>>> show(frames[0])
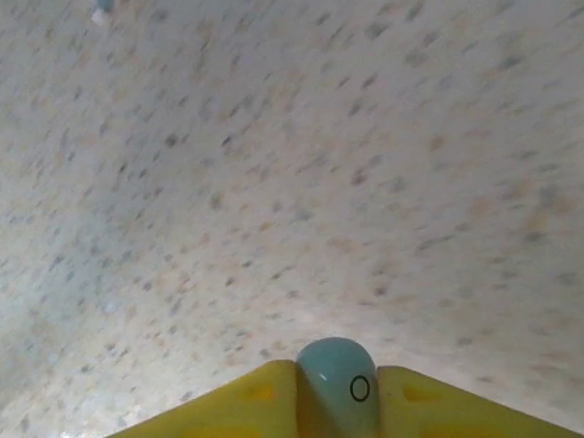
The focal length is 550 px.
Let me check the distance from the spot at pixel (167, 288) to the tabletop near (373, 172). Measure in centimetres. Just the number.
7.8
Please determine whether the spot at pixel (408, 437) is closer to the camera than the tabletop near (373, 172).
Yes
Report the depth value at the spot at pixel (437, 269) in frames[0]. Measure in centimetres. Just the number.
12.1
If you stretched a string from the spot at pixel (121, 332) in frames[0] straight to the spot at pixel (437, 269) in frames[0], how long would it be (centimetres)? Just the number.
11.2
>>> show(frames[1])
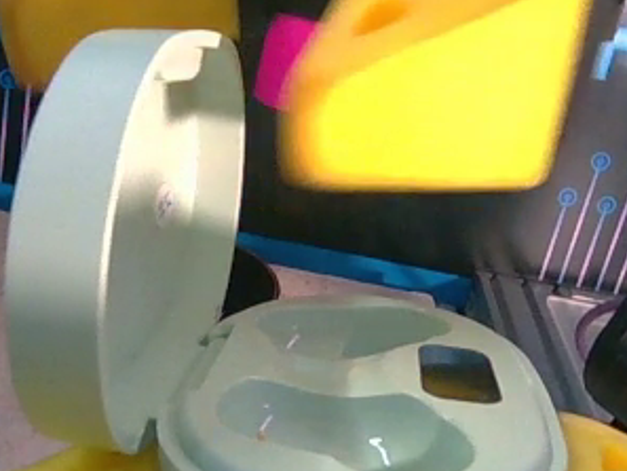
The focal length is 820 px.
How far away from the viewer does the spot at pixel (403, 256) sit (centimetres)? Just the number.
75.6
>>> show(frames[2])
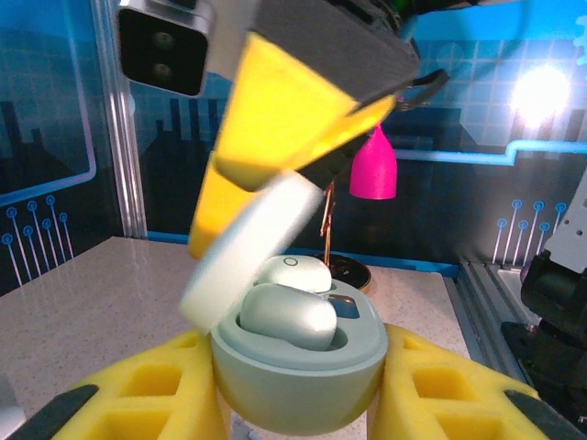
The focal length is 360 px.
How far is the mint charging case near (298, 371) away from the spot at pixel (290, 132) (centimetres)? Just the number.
6.0
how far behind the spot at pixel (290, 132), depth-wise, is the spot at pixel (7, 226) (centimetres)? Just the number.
47.2
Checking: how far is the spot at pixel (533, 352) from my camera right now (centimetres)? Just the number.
41.7
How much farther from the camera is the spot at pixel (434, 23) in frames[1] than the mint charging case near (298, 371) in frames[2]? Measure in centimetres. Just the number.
2.3
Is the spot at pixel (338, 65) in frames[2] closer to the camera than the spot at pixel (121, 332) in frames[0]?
Yes
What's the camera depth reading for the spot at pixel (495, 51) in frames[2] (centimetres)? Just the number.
58.8
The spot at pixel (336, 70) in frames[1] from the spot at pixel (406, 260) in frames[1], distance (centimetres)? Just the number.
68.0
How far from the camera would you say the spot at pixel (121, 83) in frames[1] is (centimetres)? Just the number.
7.1
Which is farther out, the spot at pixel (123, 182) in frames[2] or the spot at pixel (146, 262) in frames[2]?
spot at pixel (123, 182) in frames[2]
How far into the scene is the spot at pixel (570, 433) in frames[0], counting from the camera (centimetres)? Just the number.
6.6
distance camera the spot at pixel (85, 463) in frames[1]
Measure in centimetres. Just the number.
8.3
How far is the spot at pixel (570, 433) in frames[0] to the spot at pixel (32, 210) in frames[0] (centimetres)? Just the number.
19.3
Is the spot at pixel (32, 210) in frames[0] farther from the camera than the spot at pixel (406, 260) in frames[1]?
No
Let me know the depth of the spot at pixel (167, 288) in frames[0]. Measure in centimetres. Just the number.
17.1
